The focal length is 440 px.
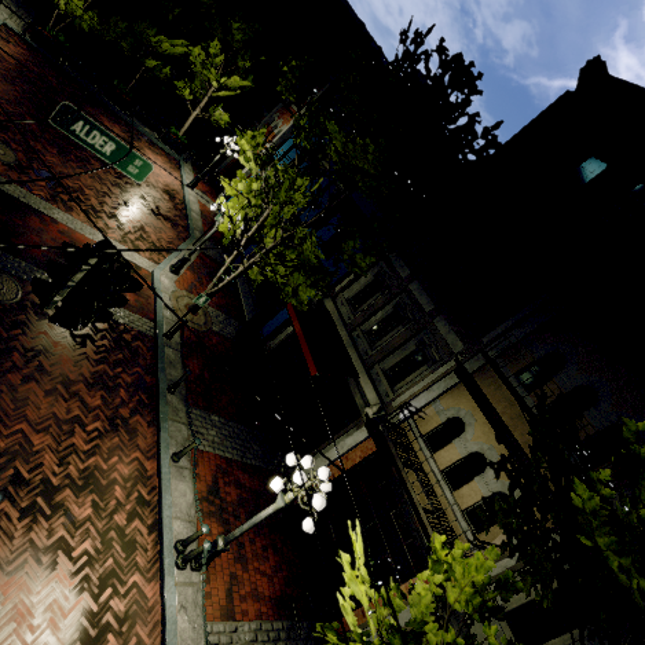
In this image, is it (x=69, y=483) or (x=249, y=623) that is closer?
(x=69, y=483)

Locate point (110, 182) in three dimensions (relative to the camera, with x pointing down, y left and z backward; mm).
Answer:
(-5612, 8443, -16656)

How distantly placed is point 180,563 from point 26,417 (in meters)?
4.16

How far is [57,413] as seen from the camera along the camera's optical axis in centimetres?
903

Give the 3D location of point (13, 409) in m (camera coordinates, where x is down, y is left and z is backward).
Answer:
(1.63, 5.96, -8.34)

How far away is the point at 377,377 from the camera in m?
13.5

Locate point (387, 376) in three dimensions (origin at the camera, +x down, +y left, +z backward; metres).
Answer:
(1.52, -1.87, -13.33)

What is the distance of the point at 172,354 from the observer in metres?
13.0

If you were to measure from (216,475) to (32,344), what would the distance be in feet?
17.6

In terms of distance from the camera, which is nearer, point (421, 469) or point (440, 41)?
point (440, 41)

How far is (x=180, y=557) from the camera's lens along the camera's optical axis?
908 cm

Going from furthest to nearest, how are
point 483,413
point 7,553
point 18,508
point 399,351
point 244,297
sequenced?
point 244,297 > point 399,351 > point 483,413 > point 18,508 > point 7,553

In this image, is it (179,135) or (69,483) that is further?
(179,135)

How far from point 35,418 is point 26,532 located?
7.02 ft

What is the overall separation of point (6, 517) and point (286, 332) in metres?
10.6

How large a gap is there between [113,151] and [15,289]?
4968 mm

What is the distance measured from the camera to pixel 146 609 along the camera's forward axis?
8.22m

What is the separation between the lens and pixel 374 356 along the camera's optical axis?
13.6 m

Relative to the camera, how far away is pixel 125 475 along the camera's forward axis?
9.48 m

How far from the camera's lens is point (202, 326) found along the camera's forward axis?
15.2 meters

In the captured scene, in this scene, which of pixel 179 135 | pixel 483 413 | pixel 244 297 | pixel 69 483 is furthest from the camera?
pixel 179 135

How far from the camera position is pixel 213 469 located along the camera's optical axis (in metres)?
11.5

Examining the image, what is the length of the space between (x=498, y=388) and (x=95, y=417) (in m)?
9.48
